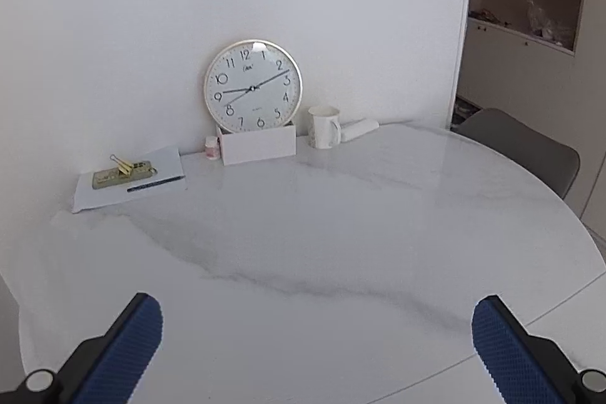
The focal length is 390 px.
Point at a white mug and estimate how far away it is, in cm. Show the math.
Pixel: (324, 127)
Endpoints: (325, 106), (325, 149)
Apparent size = 149 − 106 = 43 px
Physical size ≈ 11.7 cm
Depth = focal length × physical size / apparent size = 390 × 11.7 / 43 = 106.1 cm
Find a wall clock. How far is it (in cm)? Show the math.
Pixel: (252, 79)
Endpoints: (204, 91), (301, 78)
Apparent size = √((301 − 204)² + (91 − 78)²) = 98 px
Physical size ≈ 25.4 cm
Depth = focal length × physical size / apparent size = 390 × 25.4 / 98 = 101.1 cm
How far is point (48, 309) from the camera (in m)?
0.538
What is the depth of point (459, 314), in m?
0.584
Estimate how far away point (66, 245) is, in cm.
68.0
